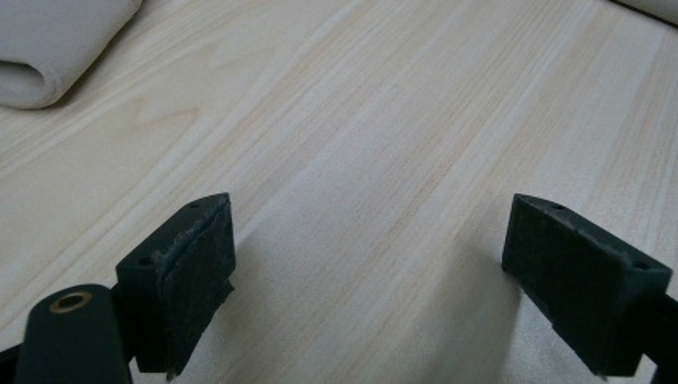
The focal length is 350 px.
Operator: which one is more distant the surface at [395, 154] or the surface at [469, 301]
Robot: surface at [395, 154]
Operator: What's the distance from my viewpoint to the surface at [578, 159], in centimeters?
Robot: 12.4
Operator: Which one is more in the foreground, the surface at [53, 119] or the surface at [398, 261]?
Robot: surface at [398, 261]
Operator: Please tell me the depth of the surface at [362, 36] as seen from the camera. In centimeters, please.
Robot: 15.3
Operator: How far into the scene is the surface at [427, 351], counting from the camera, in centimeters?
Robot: 9.5
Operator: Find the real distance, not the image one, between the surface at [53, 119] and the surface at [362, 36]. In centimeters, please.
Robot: 12.7
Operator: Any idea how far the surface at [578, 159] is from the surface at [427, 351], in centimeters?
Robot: 8.8
